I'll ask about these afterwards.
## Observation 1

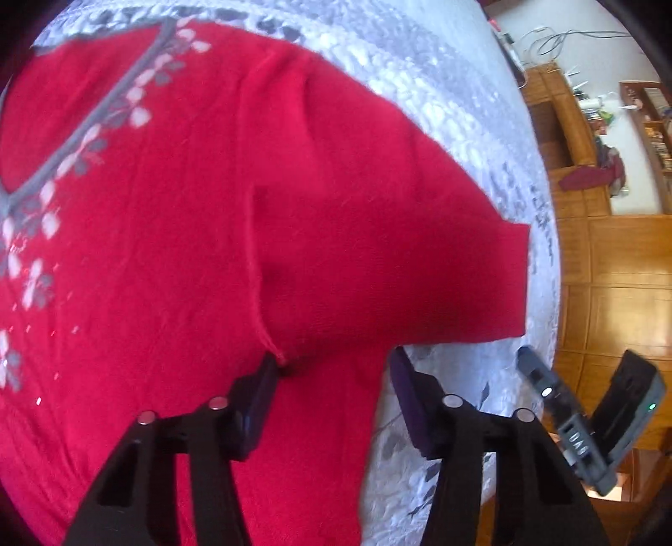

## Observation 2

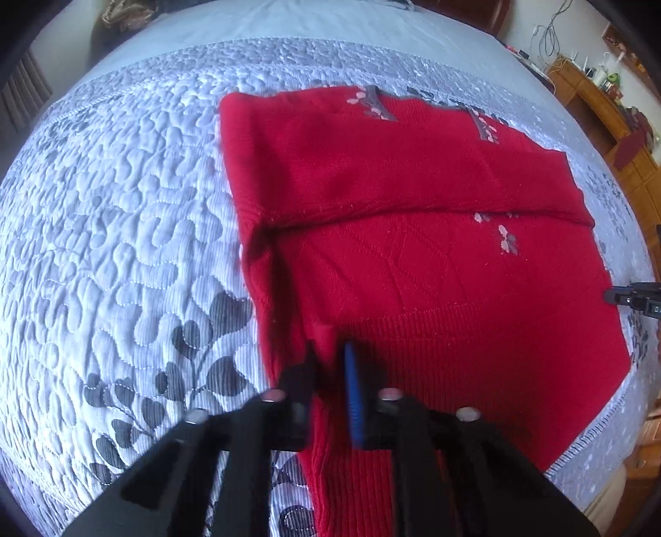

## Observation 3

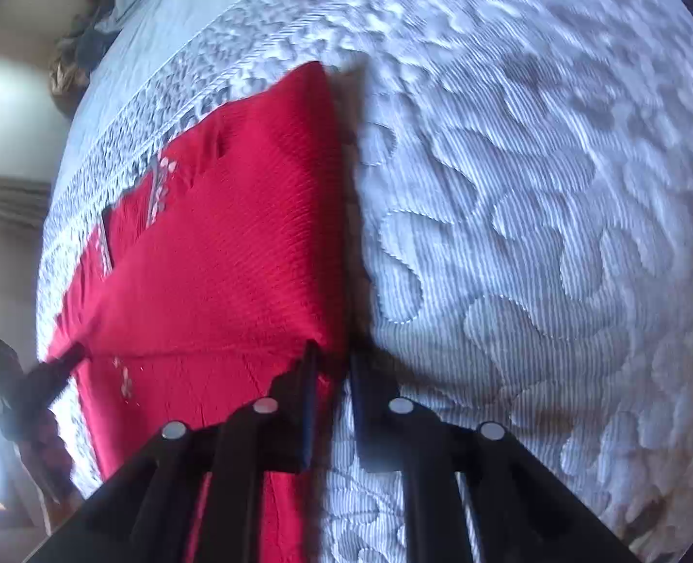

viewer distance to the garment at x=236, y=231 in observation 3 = 16.0 cm
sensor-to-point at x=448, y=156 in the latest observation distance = 11.9 cm
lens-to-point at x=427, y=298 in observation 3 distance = 11.9 cm
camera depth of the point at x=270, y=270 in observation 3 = 14.4 cm
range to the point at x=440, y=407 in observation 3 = 11.0 cm
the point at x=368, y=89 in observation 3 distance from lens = 14.3 cm
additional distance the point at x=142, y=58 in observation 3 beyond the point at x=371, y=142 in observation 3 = 23.8 cm
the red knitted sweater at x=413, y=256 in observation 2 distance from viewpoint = 16.2 cm
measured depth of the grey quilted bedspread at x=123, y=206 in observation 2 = 15.0 cm
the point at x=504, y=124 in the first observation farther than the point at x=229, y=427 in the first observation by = 29.5 cm
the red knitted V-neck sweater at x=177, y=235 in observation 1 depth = 12.8 cm
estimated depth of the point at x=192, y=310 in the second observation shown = 13.3 cm
